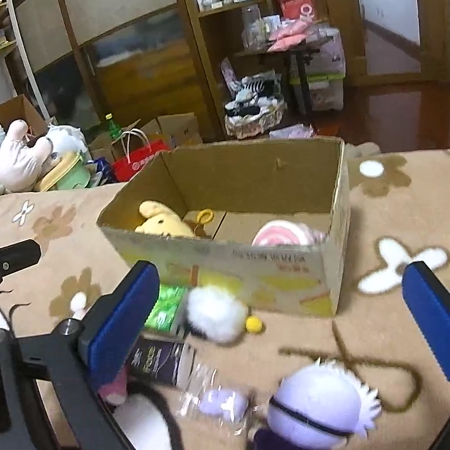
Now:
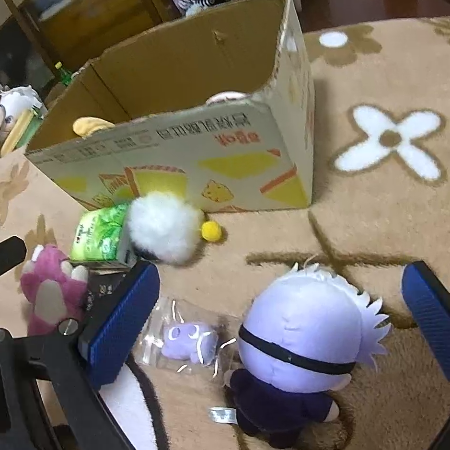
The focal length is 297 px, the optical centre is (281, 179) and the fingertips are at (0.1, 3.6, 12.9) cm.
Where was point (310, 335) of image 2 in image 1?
[325, 409]
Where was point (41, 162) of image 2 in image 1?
[112, 235]
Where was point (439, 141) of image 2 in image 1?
[443, 274]
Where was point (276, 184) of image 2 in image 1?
[312, 300]
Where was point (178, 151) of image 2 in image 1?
[244, 266]
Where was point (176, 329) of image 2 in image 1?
[215, 394]
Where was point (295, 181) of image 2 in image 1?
[327, 301]
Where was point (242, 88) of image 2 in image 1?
[296, 219]
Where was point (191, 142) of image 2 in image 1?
[256, 263]
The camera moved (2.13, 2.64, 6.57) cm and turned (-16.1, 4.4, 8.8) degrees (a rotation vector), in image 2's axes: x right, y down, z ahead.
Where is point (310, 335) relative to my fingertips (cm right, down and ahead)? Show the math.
Match in image 1: (325, 409)
Lens distortion: too large to triangulate
Depth by eye ≈ 12.3 cm
Right of the camera ≈ 1.3 cm
Down from the camera ≈ 7.2 cm
Offset = (right, down, depth) - fingertips = (1.3, 7.2, 12.3) - (0.1, 3.6, 12.9) = (1.2, 3.6, -0.6) cm
Is that point where the fingertips would close? no
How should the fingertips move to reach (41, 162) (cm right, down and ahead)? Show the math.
Match in image 1: (112, 235)
Lens distortion: too large to triangulate
Depth by eye ≈ 19.9 cm
Right of the camera ≈ -21.3 cm
Down from the camera ≈ -1.5 cm
Offset = (right, down, depth) - fingertips = (-21.3, -1.5, 19.9) - (0.1, 3.6, 12.9) = (-21.4, -5.1, 7.0) cm
Is that point where the fingertips would close? no
